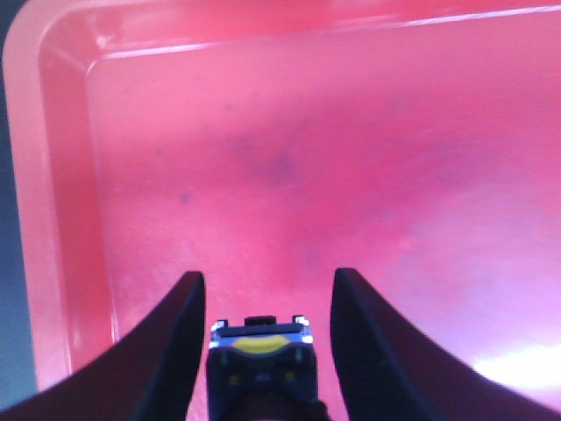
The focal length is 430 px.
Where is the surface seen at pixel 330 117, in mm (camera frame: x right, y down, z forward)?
(31, -39, 228)

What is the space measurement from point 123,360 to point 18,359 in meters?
0.175

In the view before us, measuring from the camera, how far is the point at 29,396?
20.7 cm

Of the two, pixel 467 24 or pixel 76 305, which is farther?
pixel 467 24

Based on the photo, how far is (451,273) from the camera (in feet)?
0.742

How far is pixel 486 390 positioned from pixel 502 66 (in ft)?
0.716

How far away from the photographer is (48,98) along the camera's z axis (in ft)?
0.647

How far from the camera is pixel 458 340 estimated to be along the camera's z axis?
0.733 feet

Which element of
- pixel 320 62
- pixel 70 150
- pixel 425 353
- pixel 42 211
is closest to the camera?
pixel 425 353

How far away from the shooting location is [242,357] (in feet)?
0.333

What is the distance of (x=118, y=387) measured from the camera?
64mm

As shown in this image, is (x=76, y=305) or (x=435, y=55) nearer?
(x=76, y=305)

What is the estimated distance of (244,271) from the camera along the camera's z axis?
218mm

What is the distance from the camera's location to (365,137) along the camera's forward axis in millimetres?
228

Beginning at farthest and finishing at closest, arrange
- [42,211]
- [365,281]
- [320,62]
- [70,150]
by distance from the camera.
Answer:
[320,62] > [70,150] > [42,211] > [365,281]

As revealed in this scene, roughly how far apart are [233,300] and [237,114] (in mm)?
95

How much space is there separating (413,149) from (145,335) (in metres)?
0.184

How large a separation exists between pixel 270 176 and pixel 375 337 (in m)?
0.146

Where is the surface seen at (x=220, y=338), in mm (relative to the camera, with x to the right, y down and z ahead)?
(-13, 38, 113)

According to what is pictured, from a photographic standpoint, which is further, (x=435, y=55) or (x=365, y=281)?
(x=435, y=55)

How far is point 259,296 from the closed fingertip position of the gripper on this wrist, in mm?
100

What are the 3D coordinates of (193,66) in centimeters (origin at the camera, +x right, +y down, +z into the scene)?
(-4.0, -6.4, 22.3)

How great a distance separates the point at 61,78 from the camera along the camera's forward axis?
0.206 m

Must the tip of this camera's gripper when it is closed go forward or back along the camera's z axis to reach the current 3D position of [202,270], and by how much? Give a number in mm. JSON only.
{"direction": "forward", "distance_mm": 96}

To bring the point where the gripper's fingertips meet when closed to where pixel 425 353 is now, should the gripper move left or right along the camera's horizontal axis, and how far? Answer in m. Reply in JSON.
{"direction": "right", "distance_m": 0.027}

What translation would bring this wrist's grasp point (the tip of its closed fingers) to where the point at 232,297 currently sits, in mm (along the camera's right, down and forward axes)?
(-20, 23, 95)

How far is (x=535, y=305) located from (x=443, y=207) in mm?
69
